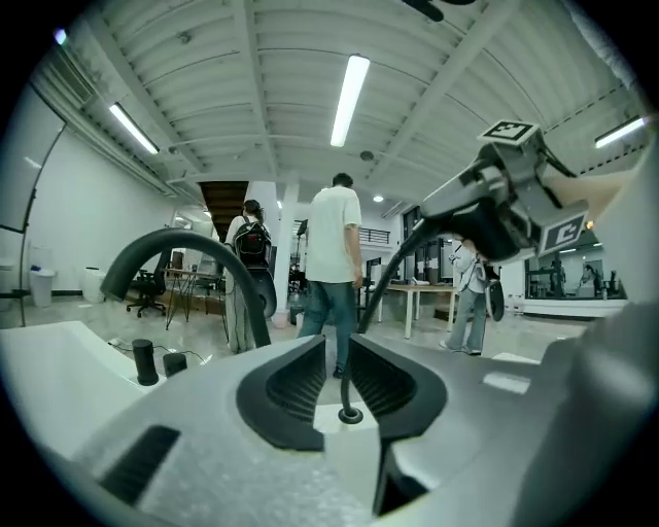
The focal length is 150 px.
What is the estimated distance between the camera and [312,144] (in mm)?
2191

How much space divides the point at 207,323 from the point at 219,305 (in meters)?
0.54

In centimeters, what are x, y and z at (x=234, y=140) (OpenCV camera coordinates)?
(-166.7, -203.3, 194.3)

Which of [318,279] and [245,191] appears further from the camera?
[245,191]

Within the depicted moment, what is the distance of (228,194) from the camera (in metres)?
3.19

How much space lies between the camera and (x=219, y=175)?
2526 mm

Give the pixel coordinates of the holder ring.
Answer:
[349,416]

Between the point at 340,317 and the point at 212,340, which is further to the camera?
the point at 212,340

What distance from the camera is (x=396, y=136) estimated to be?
180.5 centimetres

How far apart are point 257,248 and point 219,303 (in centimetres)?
179.4

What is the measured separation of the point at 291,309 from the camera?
2511 millimetres

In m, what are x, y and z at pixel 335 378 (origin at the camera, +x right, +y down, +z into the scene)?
(0.010, 0.945, 1.082)

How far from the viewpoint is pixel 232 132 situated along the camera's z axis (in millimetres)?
1762

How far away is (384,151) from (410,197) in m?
1.36

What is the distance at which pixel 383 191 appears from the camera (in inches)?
120.47

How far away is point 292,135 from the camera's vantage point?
77.94 inches

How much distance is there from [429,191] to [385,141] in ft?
6.25

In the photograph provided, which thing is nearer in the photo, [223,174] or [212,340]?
[212,340]
